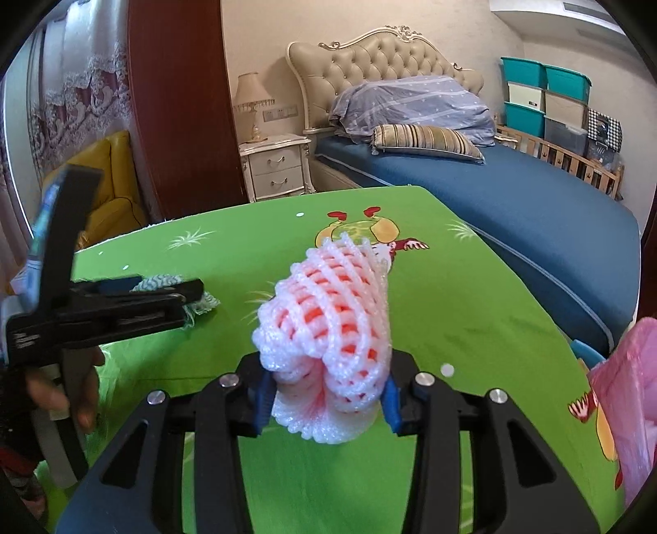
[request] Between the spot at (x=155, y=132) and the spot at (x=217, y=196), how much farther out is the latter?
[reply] I'd say 17.6 centimeters.
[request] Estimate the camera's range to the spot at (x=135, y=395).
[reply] The camera is 13.5 centimeters from the spot at (x=135, y=395).
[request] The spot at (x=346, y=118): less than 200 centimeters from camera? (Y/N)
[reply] Y
